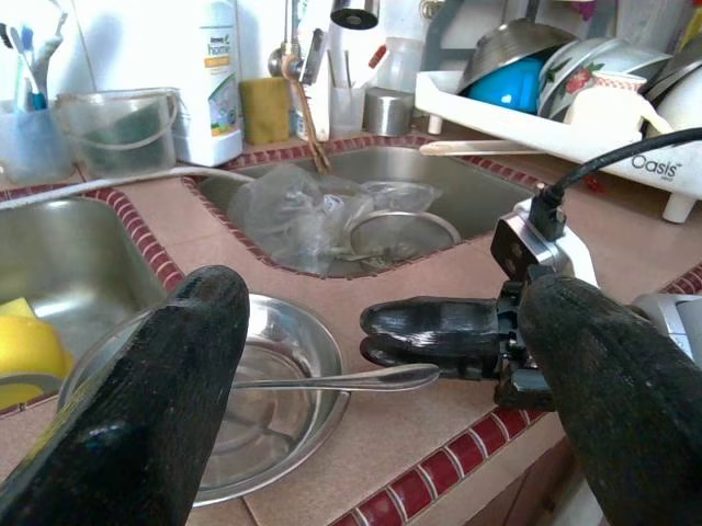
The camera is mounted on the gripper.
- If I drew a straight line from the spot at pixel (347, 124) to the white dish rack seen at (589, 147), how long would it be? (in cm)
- roughly 35.8 cm
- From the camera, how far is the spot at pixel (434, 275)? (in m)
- roughly 0.376 m
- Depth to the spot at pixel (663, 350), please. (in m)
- roughly 0.068 m
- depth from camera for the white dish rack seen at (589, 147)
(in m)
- roughly 0.551 m
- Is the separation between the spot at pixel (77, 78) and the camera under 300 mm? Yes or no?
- no
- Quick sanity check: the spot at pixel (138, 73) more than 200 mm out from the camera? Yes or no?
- yes
